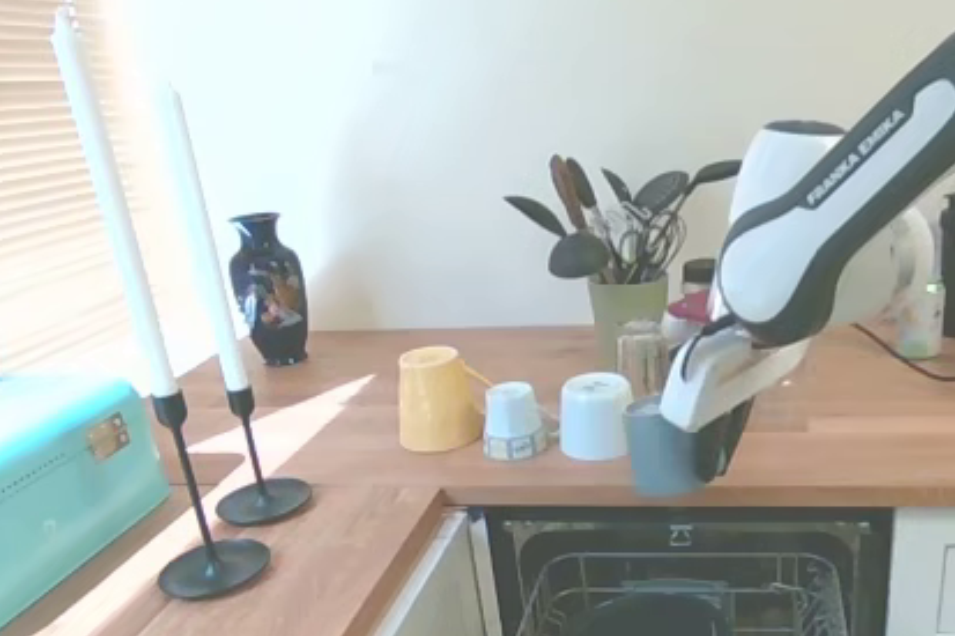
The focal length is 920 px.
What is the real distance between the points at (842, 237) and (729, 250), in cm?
9.1
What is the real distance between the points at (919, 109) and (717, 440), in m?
0.397
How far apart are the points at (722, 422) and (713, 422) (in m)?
0.012
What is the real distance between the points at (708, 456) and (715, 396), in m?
0.114
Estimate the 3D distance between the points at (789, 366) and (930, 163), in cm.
36.8
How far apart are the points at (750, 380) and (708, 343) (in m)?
0.089
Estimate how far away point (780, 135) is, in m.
0.716
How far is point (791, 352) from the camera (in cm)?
89.4
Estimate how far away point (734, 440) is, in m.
0.907
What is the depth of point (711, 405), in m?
0.806
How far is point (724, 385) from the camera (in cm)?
80.8
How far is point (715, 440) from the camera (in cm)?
88.6
